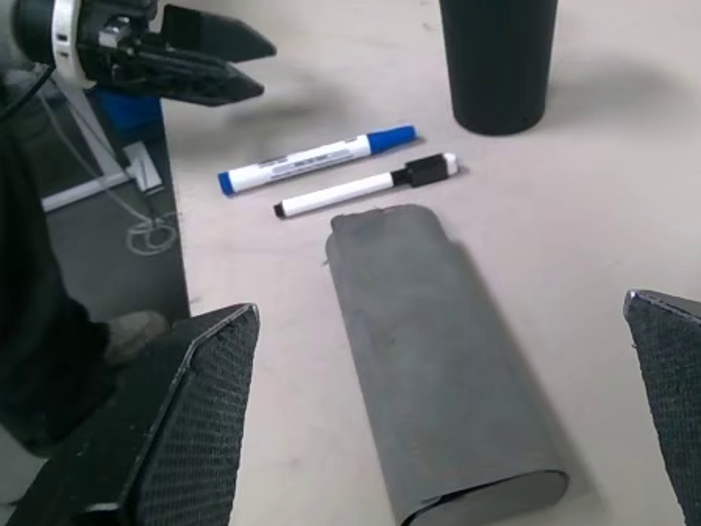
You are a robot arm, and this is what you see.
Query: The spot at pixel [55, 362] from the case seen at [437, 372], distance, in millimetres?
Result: ~798 mm
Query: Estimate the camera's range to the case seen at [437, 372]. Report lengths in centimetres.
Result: ~24.1 cm
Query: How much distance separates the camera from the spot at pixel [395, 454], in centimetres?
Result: ~21.8 cm
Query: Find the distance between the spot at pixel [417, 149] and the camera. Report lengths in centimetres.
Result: ~40.0 cm
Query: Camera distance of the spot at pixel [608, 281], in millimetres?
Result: ~288 mm
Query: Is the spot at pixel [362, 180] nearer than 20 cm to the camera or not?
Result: no
